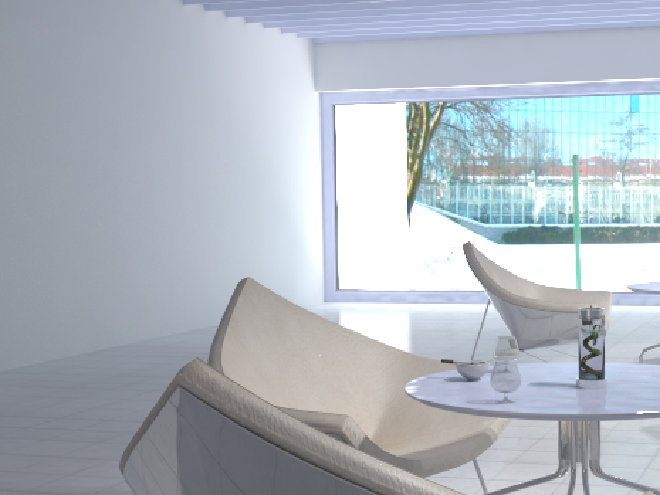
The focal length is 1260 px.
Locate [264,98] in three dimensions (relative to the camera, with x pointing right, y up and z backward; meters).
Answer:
(-0.55, 1.28, -10.98)

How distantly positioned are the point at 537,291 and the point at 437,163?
22.1 feet

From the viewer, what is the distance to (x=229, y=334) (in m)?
3.52

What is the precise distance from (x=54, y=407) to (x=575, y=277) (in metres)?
7.72

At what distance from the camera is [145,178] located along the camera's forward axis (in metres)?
9.17

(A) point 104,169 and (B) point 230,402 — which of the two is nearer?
(B) point 230,402

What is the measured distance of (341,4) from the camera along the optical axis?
392 inches

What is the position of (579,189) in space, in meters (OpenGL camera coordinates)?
(2.57, 0.60, -12.83)

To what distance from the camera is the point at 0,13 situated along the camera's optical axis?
769cm

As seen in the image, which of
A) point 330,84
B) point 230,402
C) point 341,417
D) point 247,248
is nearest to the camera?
point 230,402

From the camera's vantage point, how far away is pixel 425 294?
11.8m

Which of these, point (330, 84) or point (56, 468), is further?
point (330, 84)

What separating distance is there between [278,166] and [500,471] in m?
7.03

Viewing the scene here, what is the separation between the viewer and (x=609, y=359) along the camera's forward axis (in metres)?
7.43

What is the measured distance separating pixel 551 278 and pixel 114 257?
18.5 ft

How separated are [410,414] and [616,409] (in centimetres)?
118

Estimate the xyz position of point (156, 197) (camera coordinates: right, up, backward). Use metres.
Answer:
(-1.24, 0.36, -9.31)

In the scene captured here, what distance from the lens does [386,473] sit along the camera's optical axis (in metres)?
1.76

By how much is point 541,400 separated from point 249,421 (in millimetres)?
1127

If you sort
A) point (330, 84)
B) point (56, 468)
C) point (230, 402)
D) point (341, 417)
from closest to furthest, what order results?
point (230, 402)
point (341, 417)
point (56, 468)
point (330, 84)

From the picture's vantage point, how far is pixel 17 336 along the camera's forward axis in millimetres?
7802

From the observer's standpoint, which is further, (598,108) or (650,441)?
(598,108)

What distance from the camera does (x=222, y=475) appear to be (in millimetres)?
1849
